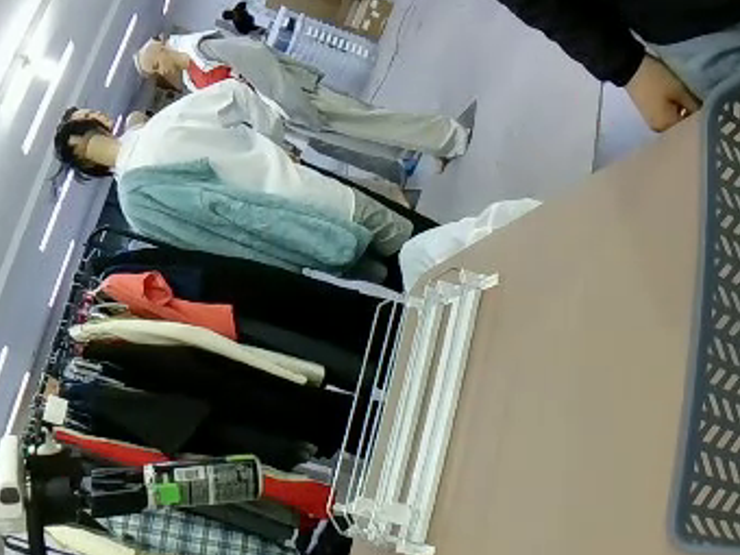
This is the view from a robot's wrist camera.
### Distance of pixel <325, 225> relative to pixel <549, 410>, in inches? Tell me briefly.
Around 46.7 in.

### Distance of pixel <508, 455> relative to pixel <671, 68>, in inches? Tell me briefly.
Around 17.6 in.

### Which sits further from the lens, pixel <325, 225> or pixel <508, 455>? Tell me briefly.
I'd go with pixel <325, 225>.

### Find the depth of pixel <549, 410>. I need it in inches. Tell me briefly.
Maybe 30.0 in.

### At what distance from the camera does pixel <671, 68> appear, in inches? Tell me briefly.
Maybe 31.6 in.

